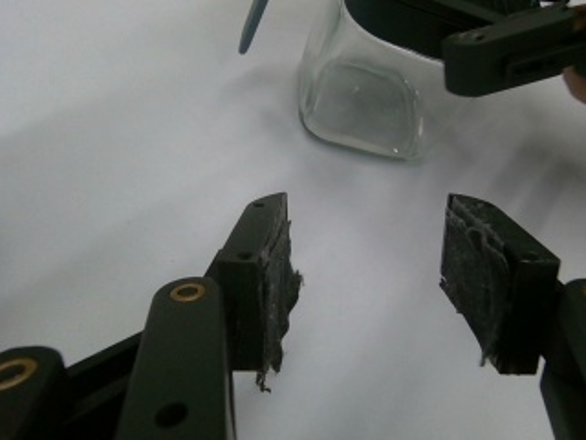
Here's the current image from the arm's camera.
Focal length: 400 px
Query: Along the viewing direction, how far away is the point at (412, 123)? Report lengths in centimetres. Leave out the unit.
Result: 22.0
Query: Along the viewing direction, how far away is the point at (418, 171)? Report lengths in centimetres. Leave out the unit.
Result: 20.5
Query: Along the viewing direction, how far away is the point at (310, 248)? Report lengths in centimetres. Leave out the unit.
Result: 16.9
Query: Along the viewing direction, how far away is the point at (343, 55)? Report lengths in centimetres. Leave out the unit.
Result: 23.2
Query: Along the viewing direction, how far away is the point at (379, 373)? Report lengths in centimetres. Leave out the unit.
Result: 15.2
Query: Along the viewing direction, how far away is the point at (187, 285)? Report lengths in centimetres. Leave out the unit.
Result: 7.5
